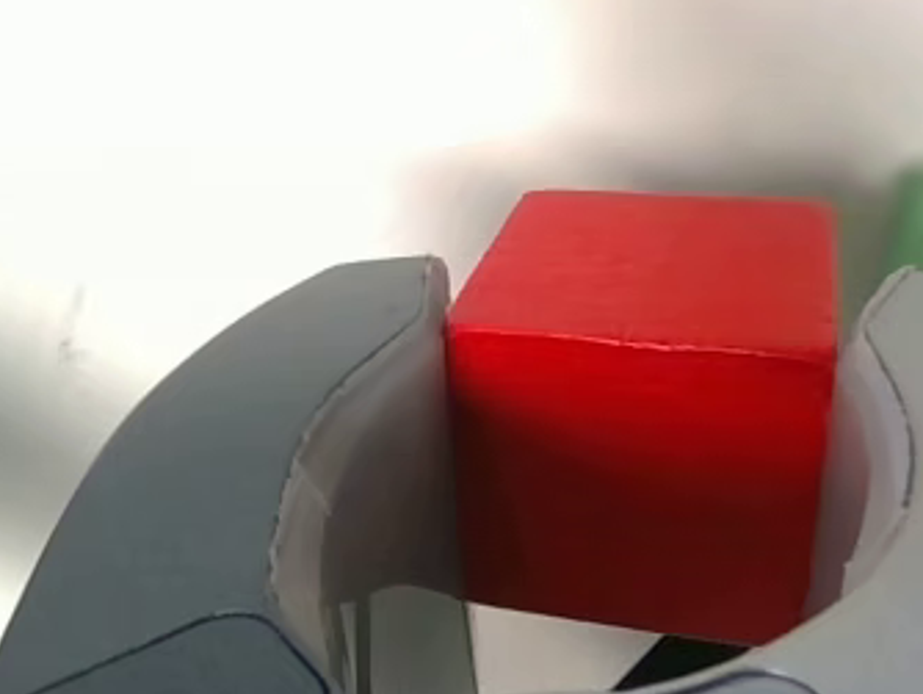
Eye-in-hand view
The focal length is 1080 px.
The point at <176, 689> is 0.147 metres above the tabletop.
